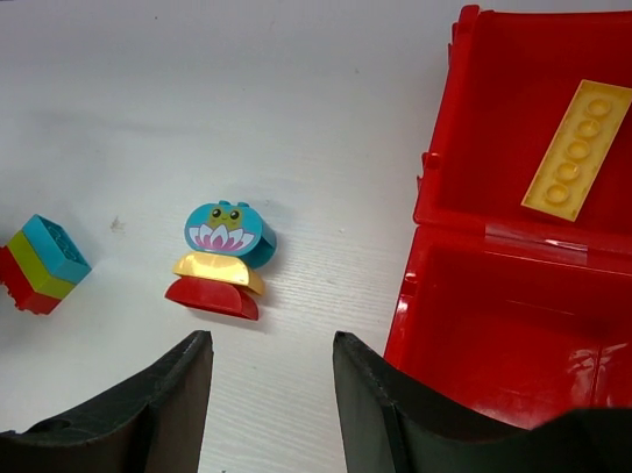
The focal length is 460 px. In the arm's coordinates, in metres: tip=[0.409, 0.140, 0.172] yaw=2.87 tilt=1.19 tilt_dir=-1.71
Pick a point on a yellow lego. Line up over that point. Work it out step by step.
Yellow lego: at (596, 110)
Spot straight below the gripper: (354, 384)
Gap right in the picture ≈ 0.166 m
Gap up in the picture ≈ 0.162 m
Picture right, in the arm's axes = (cos(yaw), sin(yaw)) = (cos(2.87), sin(2.87)) = (-0.963, 0.268)
Picture up, in the arm's axes = (-sin(yaw), cos(yaw)) = (-0.268, -0.963)
Move = gap right × picture right + gap up × picture up = 0.166 × (-0.963, 0.268) + 0.162 × (-0.268, -0.963) = (-0.203, -0.112) m
New position = tip + move = (0.409, 0.140) + (-0.203, -0.112) = (0.206, 0.028) m
Length of the move = √((-0.203)² + (-0.112)²) = 0.232 m
Lined up before the move (within 0.02 m)? 0.232 ≥ 0.02, so no
